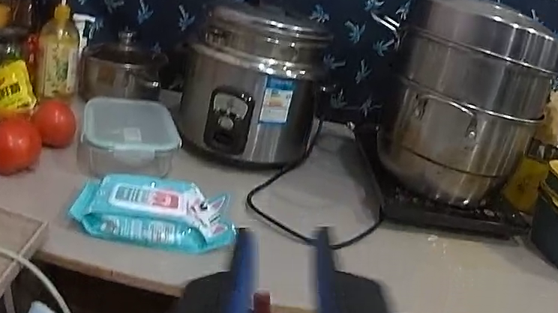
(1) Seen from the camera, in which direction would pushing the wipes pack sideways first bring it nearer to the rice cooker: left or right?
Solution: Right
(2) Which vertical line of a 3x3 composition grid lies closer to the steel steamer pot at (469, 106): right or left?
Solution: Right
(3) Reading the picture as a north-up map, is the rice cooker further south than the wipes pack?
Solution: No
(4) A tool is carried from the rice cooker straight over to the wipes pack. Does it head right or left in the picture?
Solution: Left
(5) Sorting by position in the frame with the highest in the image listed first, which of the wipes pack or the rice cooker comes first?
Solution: The rice cooker
